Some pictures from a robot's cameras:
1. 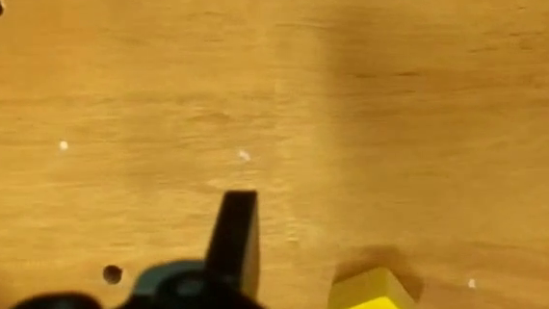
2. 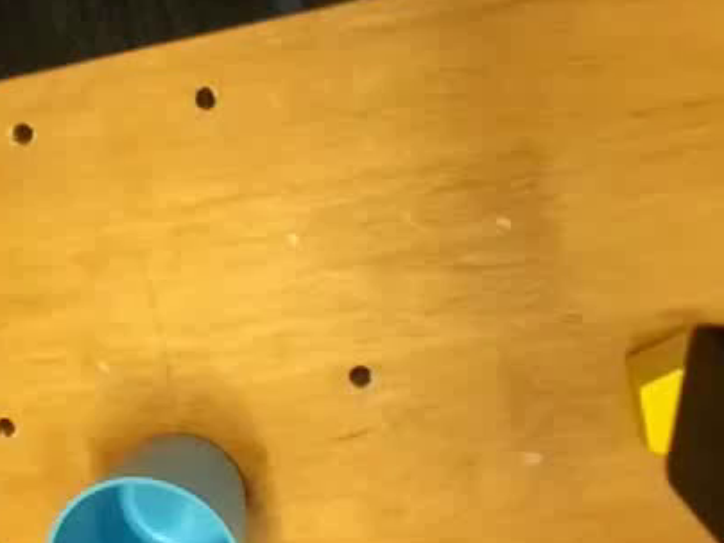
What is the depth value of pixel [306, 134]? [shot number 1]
31.5 centimeters
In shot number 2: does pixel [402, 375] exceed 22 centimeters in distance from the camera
yes
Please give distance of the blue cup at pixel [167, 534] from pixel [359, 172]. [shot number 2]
17.8 centimeters
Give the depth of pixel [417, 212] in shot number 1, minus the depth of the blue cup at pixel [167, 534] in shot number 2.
-25.5 centimeters
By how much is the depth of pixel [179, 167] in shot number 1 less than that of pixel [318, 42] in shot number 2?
20.2 centimeters
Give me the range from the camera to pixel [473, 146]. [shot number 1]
30.6 centimeters
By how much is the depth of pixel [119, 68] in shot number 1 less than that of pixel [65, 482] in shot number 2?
24.8 centimeters
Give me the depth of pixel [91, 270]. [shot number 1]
33.7 centimeters
